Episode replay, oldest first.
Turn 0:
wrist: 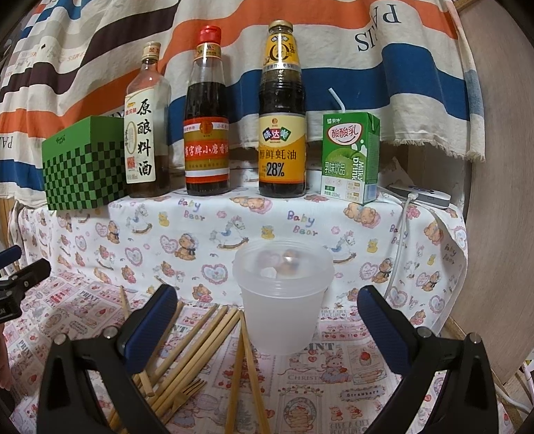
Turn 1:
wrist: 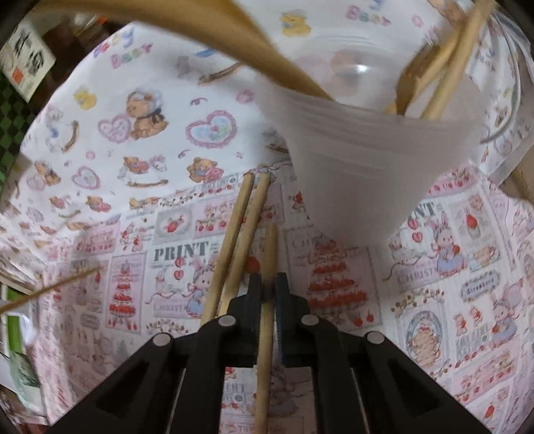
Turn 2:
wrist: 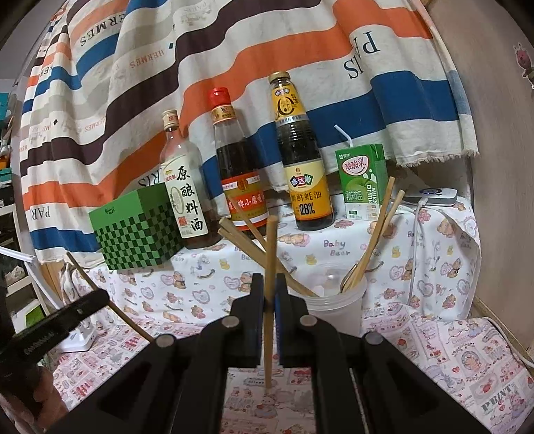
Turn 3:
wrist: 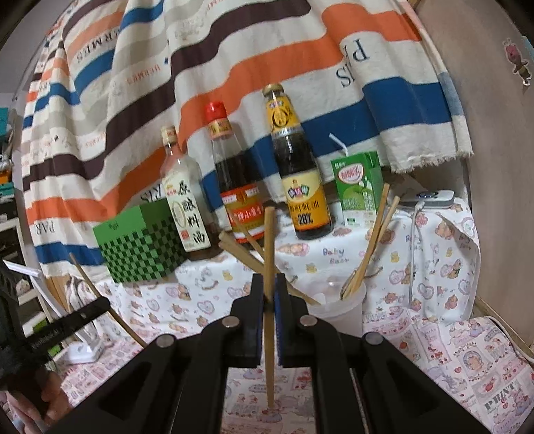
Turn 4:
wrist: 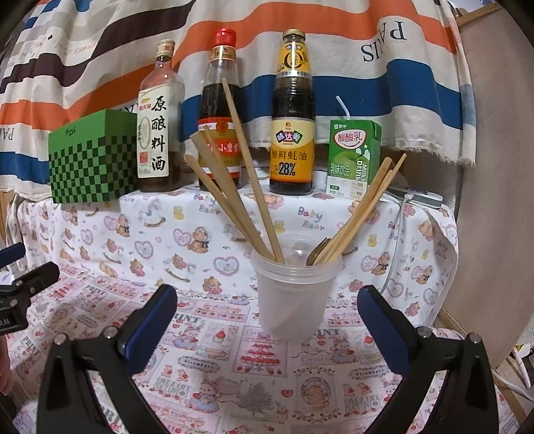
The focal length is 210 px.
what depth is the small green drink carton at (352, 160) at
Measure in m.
0.257 meters.
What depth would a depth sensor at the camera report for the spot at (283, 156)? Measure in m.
0.260 meters.
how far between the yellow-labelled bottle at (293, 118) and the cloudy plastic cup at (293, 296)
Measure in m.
0.204 meters.
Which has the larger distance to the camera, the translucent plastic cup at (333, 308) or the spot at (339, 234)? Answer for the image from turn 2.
The spot at (339, 234).
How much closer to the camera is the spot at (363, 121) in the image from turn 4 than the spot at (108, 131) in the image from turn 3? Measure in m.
0.104 meters.
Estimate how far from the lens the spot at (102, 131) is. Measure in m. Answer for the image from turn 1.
0.096 meters.
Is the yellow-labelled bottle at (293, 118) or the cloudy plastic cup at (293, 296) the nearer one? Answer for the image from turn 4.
The cloudy plastic cup.
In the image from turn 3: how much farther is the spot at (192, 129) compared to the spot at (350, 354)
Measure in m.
0.284 meters.
